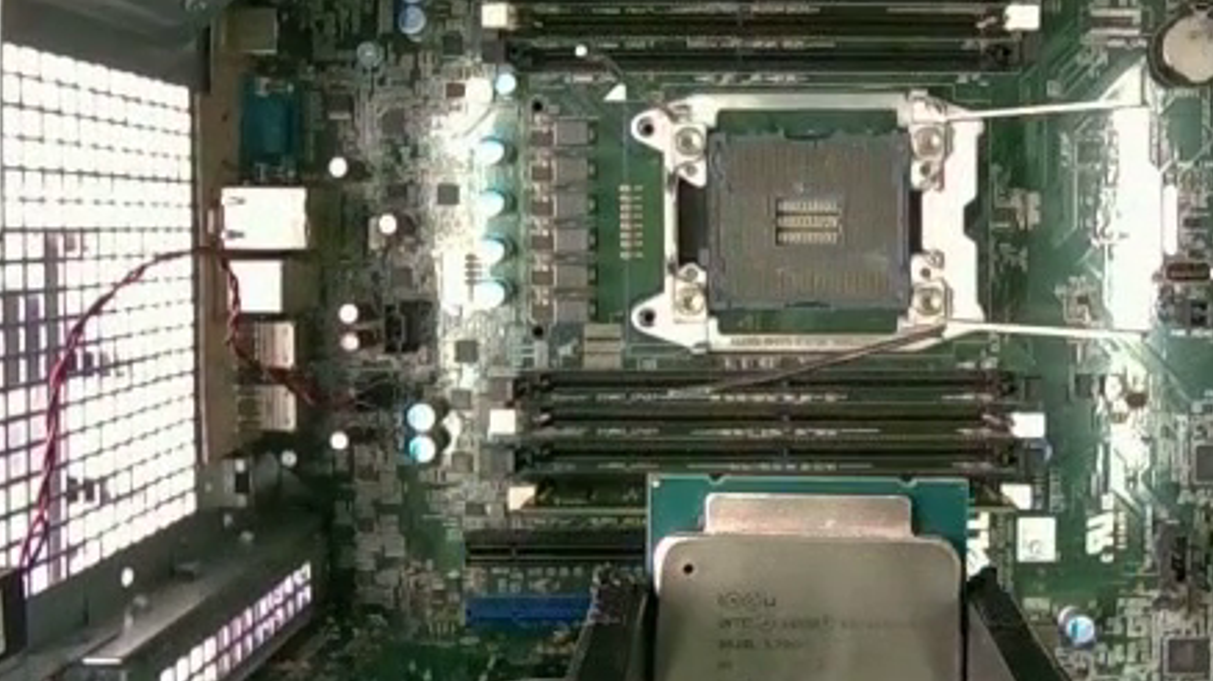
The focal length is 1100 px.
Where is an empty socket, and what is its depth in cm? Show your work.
Pixel: (810, 222)
Endpoints: (710, 222), (906, 222)
Span in the image = 906 − 710 = 196 px
Actual span ≈ 5.8 cm
Depth = focal length × actual span ÷ span in the image = 1100 × 5.8 ÷ 196 = 32.6 cm
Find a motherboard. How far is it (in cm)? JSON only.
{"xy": [391, 256], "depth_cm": 32.6}
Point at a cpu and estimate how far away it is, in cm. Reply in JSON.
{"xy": [804, 663], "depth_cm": 15.0}
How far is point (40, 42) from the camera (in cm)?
22.5
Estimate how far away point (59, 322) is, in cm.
23.1
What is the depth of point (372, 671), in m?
0.325
